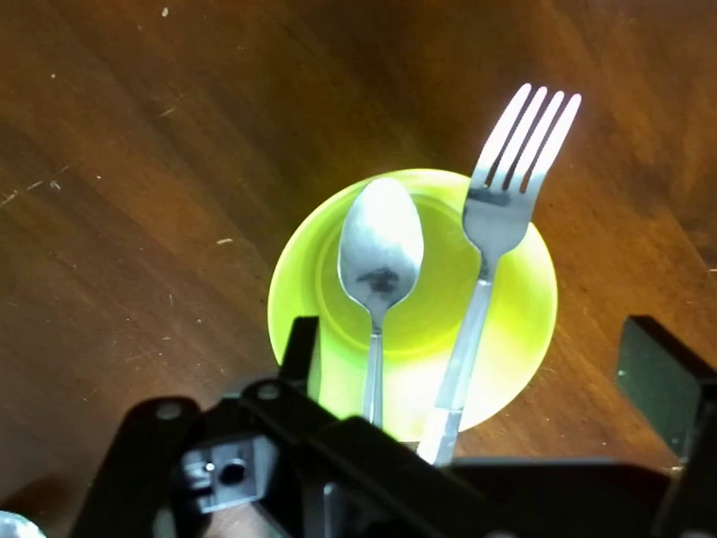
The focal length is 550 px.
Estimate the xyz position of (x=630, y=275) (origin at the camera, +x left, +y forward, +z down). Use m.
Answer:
(-0.137, 0.277, 0.003)

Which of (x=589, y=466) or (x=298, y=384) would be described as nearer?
(x=589, y=466)

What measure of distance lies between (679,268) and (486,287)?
0.407 feet

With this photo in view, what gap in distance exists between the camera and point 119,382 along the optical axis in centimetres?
28.0

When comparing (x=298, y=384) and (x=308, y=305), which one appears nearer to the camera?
(x=298, y=384)

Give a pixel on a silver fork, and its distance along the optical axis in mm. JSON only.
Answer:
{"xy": [498, 221], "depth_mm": 216}

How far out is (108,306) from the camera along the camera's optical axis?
0.27 meters

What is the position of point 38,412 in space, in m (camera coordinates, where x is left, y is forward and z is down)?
(0.161, 0.282, 0.073)

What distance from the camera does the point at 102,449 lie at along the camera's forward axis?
29.0 cm

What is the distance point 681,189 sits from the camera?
265 mm

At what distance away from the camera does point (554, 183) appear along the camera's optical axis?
260mm

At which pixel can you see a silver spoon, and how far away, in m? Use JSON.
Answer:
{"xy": [380, 246], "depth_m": 0.217}

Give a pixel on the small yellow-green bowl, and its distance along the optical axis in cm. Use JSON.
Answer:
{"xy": [530, 323], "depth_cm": 23.5}

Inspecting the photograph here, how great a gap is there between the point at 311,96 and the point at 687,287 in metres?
0.21

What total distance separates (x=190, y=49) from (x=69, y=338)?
0.15 m

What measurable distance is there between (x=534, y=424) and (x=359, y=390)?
10.7 cm

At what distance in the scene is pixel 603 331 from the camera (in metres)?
0.29

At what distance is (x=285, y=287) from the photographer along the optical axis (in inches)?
9.02

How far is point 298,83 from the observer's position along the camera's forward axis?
9.47 inches

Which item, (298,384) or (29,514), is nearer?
(298,384)
